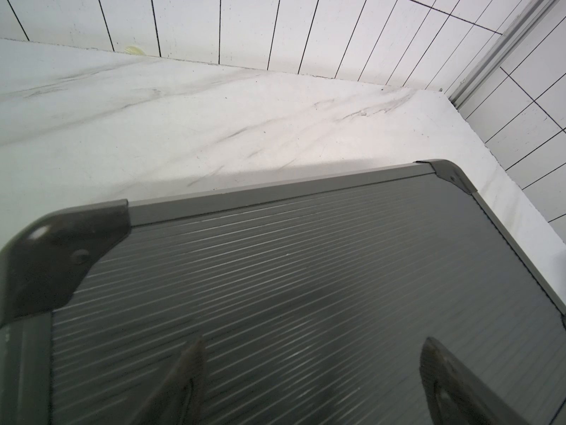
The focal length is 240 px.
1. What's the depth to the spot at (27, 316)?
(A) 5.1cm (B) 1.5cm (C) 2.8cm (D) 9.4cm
D
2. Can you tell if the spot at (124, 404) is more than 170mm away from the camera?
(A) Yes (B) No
B
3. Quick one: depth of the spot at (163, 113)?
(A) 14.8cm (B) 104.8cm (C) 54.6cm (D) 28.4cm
D
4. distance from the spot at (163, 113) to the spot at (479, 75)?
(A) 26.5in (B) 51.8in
A
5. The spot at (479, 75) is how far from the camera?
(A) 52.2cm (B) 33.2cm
A
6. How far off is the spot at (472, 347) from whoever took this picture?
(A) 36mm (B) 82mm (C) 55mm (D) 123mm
D
